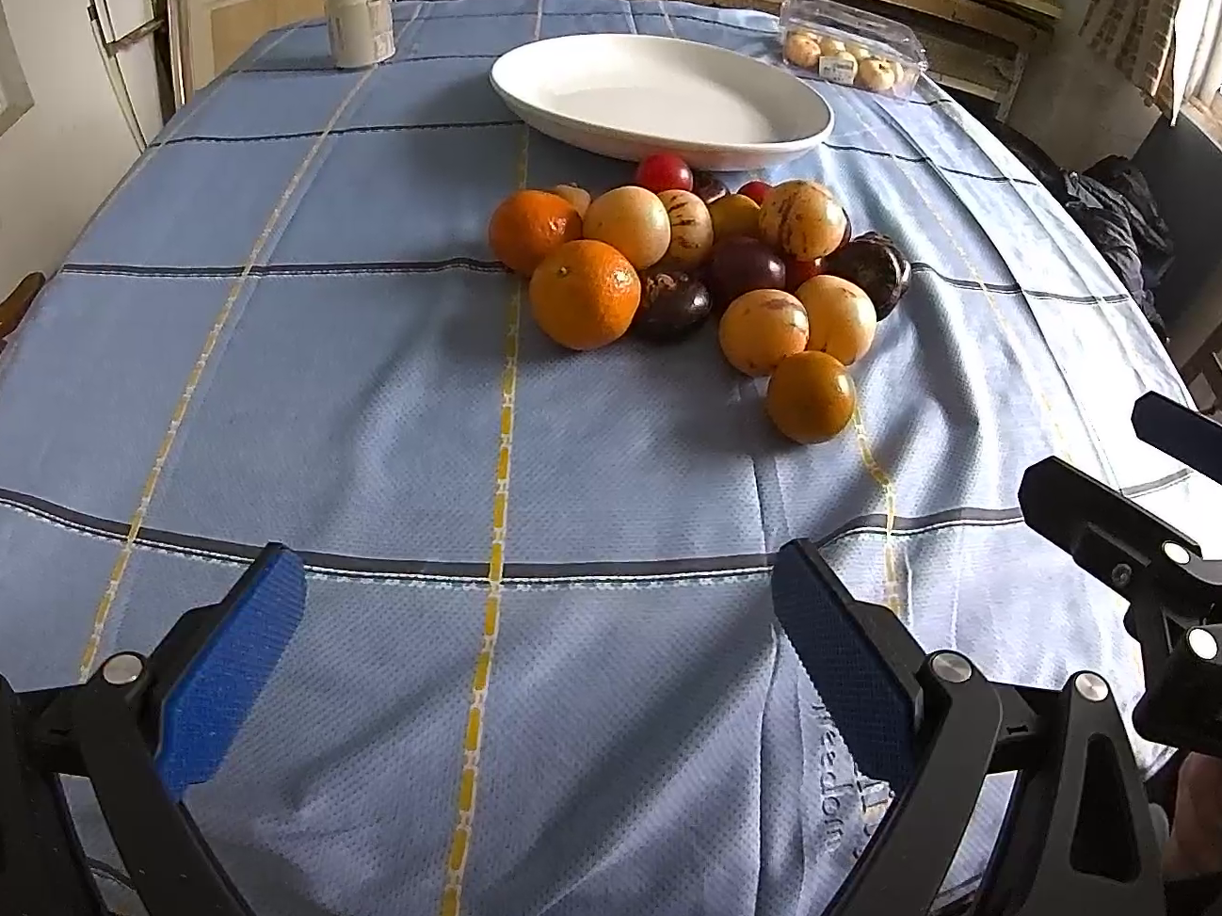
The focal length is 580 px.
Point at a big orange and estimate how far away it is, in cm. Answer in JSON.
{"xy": [583, 296], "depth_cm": 23.5}
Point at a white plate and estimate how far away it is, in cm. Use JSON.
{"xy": [619, 95], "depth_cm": 42.7}
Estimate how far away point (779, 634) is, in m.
0.175
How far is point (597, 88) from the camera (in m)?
0.433
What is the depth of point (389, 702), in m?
0.163
